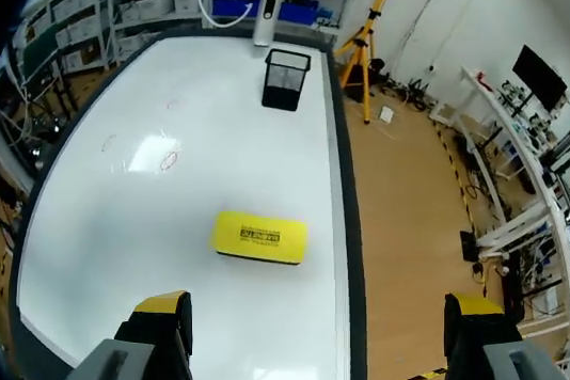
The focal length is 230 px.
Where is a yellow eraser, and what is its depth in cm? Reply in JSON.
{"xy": [244, 236], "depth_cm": 24.4}
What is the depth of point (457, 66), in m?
2.088
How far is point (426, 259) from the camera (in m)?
1.281
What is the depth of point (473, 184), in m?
1.851
